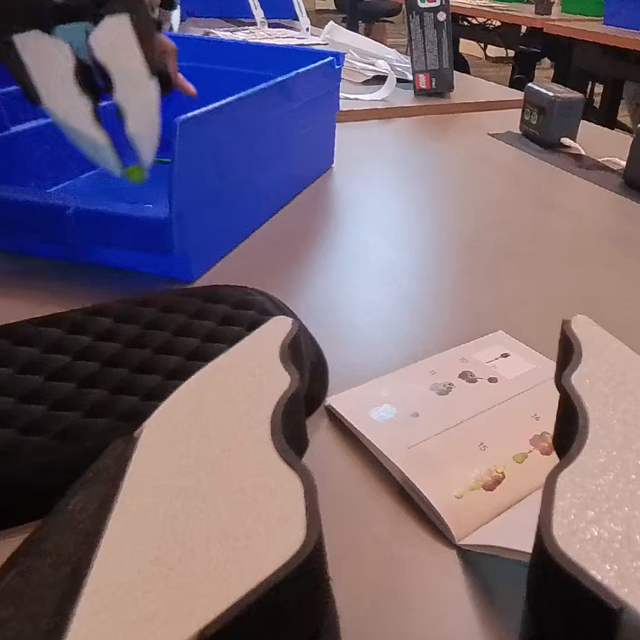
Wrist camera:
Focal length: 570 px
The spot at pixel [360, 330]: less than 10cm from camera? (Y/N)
N
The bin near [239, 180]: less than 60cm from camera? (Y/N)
Y
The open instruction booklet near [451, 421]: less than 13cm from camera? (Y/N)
N
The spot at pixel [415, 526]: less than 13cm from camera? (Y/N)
N
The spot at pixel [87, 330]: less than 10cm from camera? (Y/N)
N
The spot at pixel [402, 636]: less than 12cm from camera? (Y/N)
N
